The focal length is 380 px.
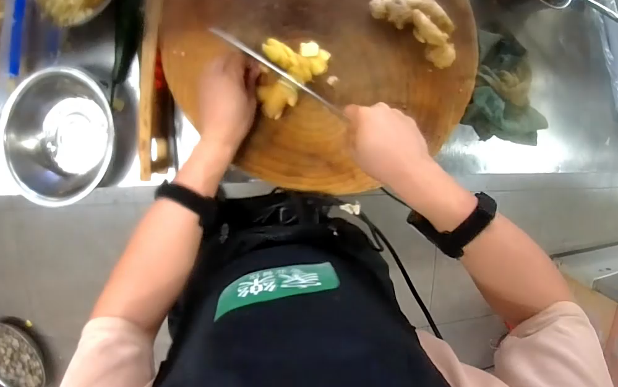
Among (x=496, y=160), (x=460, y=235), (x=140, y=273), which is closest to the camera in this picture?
(x=140, y=273)

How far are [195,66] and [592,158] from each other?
2.799ft

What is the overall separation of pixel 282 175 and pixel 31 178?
1.276 feet

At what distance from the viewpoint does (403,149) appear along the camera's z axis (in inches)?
14.72

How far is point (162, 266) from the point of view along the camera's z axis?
33.7 cm

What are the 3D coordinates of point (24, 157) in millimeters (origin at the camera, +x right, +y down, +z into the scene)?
(-446, -61, 476)

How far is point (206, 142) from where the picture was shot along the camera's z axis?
0.418m

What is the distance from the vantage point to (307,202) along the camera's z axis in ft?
1.620

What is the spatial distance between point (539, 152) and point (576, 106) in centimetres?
16.2

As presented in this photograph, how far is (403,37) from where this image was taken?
521 mm

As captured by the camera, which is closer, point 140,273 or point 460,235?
point 140,273

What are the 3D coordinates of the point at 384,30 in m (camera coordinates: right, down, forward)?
(0.113, -0.239, 0.516)

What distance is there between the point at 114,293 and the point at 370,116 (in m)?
0.307

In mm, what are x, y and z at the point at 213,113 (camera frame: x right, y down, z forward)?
(-107, -91, 414)

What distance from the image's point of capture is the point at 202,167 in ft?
1.350

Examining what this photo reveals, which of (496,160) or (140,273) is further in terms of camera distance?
(496,160)

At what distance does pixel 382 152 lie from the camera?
1.244ft

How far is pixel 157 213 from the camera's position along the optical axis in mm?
362

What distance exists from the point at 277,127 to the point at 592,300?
1.666 meters

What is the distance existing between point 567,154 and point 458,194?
21.20 inches

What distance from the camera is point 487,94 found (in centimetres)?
58.6

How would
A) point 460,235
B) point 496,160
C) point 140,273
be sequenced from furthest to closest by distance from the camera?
1. point 496,160
2. point 460,235
3. point 140,273
